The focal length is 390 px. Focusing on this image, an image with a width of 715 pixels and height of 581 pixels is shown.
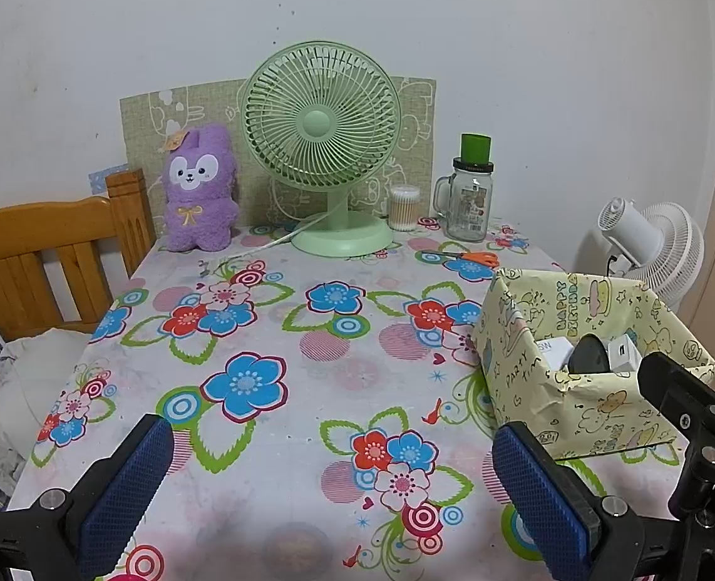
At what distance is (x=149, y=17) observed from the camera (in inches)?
19.34

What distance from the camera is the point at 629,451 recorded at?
0.268 meters

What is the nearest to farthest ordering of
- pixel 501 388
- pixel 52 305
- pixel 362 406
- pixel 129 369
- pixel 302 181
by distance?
1. pixel 501 388
2. pixel 362 406
3. pixel 129 369
4. pixel 302 181
5. pixel 52 305

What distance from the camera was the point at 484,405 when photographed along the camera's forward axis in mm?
333

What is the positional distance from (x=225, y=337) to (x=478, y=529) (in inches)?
12.83

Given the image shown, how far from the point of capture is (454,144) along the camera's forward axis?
0.721 m

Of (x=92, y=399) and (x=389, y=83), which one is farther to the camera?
(x=389, y=83)

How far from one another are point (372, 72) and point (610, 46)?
0.694 meters

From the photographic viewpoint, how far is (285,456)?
28.2cm

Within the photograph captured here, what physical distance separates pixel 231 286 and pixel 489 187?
456 mm

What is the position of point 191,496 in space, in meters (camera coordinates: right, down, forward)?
(-0.122, 0.154, 0.239)

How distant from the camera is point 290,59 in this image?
429 mm

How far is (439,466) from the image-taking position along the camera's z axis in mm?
275

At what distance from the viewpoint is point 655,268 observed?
67.9 cm

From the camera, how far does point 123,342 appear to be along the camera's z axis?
398mm

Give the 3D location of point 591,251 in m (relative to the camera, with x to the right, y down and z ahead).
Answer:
(0.636, -0.111, 0.901)

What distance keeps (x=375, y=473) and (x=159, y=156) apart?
65.7cm

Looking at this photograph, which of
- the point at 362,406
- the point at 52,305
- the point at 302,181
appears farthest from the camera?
the point at 52,305

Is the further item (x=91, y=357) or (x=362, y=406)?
(x=91, y=357)

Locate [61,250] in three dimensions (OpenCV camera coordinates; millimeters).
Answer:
(-616, -93, 631)

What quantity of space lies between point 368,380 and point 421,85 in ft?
1.876

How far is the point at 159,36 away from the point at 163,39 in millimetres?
11

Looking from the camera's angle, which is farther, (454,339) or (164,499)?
(454,339)
